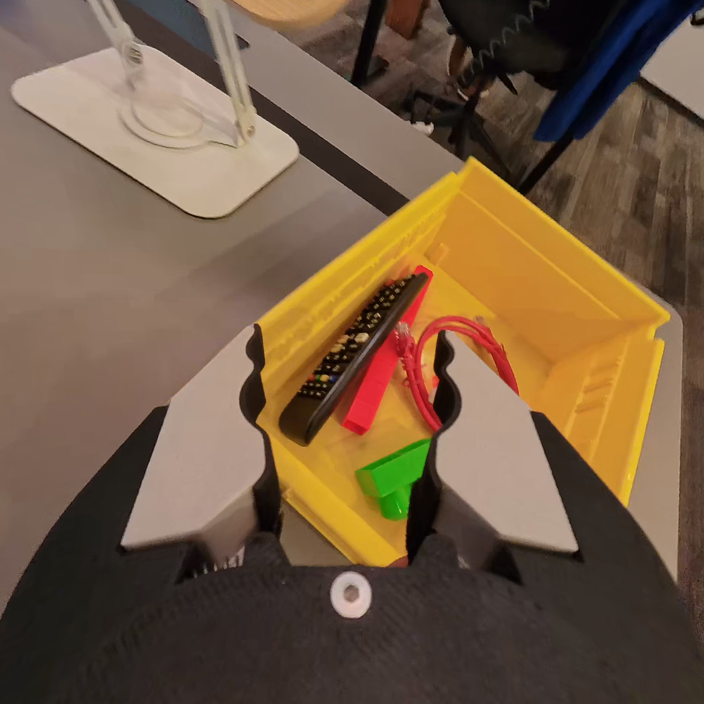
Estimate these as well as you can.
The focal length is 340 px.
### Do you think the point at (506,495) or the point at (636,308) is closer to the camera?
the point at (506,495)

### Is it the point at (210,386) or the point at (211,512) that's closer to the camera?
the point at (211,512)

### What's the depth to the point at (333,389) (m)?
0.229 metres

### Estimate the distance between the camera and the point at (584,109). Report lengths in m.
1.404 metres

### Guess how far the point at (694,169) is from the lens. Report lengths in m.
2.711 metres

